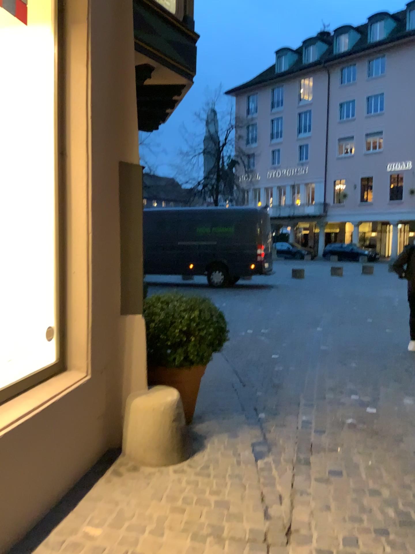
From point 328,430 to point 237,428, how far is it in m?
0.68

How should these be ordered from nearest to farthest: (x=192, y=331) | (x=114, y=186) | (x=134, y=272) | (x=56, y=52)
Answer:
1. (x=56, y=52)
2. (x=114, y=186)
3. (x=134, y=272)
4. (x=192, y=331)

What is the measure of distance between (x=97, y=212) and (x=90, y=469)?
1532 millimetres

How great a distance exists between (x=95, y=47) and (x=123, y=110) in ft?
1.26

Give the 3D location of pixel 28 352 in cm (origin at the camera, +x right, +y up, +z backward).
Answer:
(-103, -47, -266)

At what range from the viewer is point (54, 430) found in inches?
91.7

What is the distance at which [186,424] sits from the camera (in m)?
3.11

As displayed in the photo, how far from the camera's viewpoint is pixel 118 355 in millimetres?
2996

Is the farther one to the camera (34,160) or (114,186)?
(114,186)

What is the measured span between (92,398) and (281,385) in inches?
91.2

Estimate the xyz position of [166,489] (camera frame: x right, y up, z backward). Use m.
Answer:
(-0.22, -1.21, -2.57)

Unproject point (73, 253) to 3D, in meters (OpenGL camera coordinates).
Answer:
(-0.76, 0.10, -2.63)

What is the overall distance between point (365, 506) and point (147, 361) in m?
1.72

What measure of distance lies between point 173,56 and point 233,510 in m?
3.87

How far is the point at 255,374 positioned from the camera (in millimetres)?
4891

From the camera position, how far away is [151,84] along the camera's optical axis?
455 cm

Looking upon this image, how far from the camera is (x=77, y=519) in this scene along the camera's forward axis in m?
2.24

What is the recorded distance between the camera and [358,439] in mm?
3318

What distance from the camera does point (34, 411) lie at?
2174 mm

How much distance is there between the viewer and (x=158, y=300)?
3500mm

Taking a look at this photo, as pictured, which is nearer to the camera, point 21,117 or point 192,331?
point 21,117

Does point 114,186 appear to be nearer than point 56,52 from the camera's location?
No

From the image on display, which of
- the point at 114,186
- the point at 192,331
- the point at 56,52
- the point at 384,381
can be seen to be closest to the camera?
the point at 56,52
